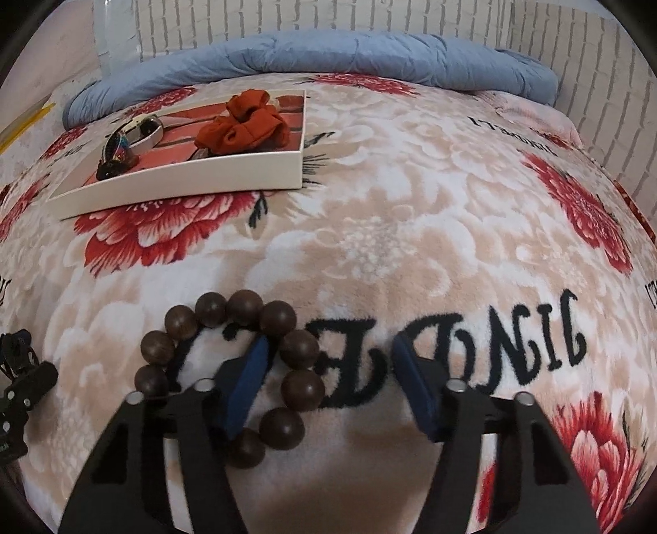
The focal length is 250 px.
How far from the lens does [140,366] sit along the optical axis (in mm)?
103

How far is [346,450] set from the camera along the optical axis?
0.087 meters

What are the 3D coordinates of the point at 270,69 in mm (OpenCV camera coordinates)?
(-175, -592, 561)

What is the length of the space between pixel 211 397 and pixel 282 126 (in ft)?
0.763

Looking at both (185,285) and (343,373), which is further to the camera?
(185,285)

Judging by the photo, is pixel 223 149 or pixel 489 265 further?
pixel 223 149

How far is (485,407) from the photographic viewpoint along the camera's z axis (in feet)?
0.196

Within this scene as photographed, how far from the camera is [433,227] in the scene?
0.168 m

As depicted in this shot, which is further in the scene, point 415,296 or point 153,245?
point 153,245

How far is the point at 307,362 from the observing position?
105 mm

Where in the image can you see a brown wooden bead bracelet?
(299, 349)

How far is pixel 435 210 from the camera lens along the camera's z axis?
0.592 ft

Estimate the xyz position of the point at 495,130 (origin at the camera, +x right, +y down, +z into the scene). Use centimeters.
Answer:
(33.3, -28.0, 36.9)

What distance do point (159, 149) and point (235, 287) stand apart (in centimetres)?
26.6

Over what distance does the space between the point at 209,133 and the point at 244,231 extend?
12.1cm

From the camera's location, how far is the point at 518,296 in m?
0.134

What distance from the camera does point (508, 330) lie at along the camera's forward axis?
11.9cm

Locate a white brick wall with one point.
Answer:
(328, 20)

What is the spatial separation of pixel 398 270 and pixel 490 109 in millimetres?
709
